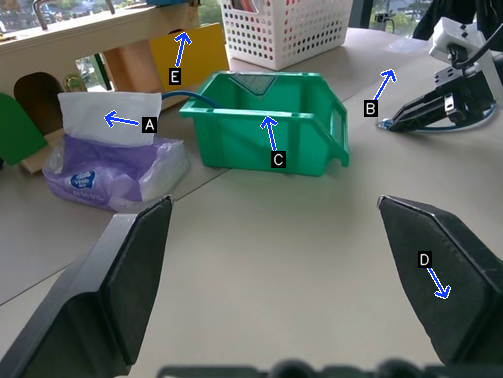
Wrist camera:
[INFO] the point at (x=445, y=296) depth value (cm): 7.2
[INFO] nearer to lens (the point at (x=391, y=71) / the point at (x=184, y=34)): point at (x=184, y=34)
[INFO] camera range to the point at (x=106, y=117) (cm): 31.9
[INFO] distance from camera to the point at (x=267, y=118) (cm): 30.0
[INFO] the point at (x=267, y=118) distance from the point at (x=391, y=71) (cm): 37.2
